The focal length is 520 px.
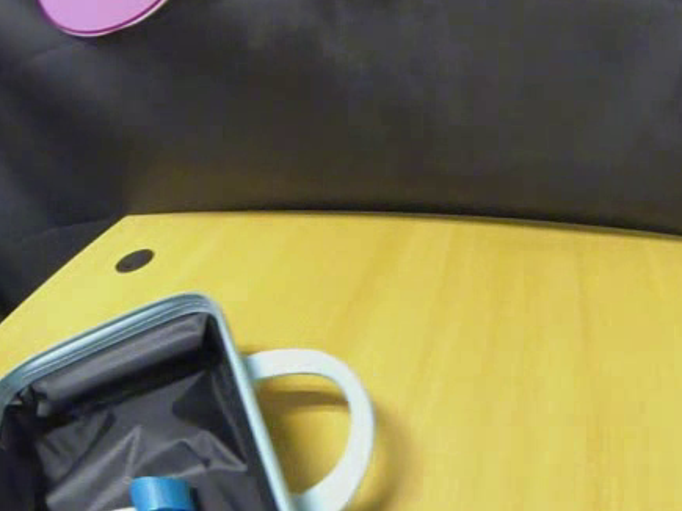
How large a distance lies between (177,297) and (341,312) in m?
0.159

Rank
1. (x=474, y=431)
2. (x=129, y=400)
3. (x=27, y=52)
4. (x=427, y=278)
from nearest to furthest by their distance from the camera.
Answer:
(x=474, y=431) < (x=129, y=400) < (x=427, y=278) < (x=27, y=52)

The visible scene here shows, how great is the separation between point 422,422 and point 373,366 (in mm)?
78

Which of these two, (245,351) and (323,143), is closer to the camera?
(245,351)

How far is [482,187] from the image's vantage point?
551 millimetres

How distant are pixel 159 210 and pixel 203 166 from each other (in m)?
0.132

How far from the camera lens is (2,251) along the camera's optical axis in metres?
0.855

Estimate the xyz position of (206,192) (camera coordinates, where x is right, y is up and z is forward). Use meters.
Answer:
(-0.184, 0.104, 0.672)

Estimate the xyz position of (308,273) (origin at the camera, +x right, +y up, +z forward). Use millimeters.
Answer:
(-36, -22, 551)

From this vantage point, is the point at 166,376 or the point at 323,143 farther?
the point at 323,143

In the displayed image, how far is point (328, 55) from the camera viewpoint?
1.651 feet

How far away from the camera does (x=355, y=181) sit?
0.597m

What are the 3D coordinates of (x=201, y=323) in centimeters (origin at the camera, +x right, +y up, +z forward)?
(-11.5, -6.0, 39.6)

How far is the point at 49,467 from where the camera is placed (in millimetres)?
327

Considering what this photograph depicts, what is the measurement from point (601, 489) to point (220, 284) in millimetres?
453

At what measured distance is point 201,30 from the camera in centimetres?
51.4

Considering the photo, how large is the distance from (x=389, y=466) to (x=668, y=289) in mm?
352

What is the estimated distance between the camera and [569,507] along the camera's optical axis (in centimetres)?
25.6

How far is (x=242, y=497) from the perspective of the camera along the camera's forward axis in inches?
11.25

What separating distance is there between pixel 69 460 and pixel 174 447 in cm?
10.4

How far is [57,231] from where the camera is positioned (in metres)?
0.799

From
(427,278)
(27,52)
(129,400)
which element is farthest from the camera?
(27,52)

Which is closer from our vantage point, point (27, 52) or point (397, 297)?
point (397, 297)
